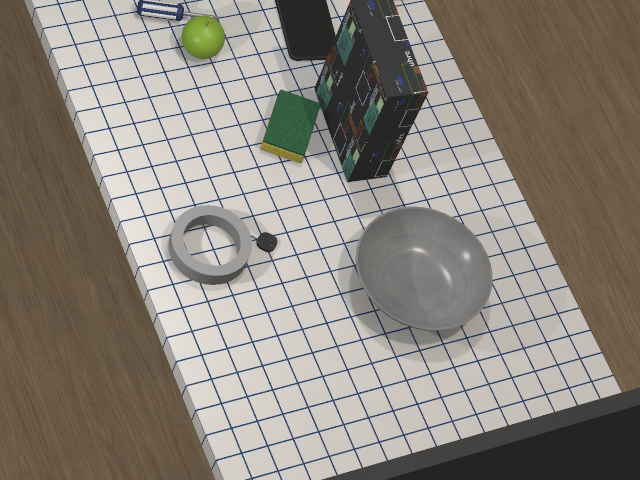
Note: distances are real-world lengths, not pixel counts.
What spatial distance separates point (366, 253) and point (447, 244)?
0.391 feet

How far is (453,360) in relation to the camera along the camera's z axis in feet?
8.460

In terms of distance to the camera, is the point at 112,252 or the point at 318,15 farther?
the point at 112,252

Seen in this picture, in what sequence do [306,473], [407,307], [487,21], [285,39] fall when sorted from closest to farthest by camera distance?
[306,473] → [407,307] → [285,39] → [487,21]

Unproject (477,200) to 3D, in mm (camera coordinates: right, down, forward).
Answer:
(217, -55, 2722)

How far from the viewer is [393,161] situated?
8.762ft

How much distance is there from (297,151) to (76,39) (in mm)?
342

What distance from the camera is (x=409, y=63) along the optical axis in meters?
2.552

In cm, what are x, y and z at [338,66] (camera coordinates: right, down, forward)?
(2.5, -23.4, 265.6)

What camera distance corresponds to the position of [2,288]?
3.233m

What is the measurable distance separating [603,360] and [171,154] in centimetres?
64.0

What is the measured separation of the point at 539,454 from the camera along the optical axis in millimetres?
2258

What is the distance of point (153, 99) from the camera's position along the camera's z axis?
267.8cm

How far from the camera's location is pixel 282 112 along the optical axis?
2.688 meters

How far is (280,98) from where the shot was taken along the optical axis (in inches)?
106.27

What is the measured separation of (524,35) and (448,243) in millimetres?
1226

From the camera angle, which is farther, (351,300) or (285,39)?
(285,39)
